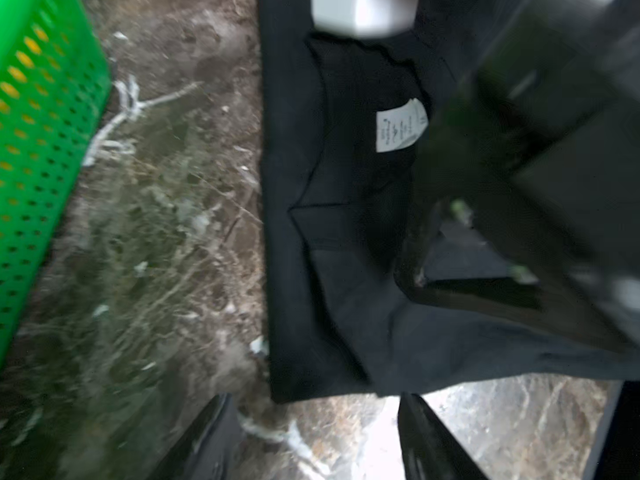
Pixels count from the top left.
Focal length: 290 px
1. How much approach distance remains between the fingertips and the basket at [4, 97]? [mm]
Around 75 mm to go.
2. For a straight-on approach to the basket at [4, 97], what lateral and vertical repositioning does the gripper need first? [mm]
Move 133 mm to the left and 83 mm up to align with the basket at [4, 97].
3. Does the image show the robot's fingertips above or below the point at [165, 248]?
In the image, the robot's fingertips are below the point at [165, 248].
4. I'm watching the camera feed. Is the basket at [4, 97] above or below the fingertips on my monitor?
In the photo, the basket at [4, 97] is above the fingertips.
